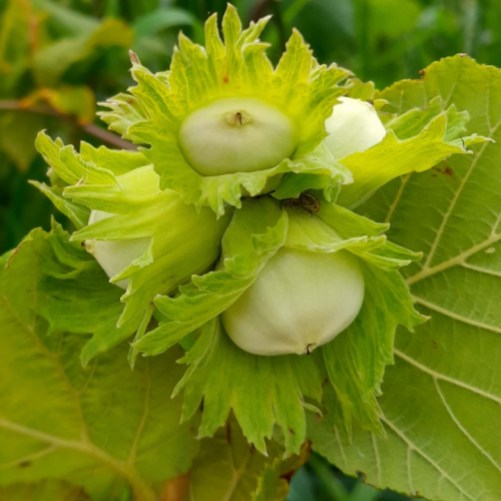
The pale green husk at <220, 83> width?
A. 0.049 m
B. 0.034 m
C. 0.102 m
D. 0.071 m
B
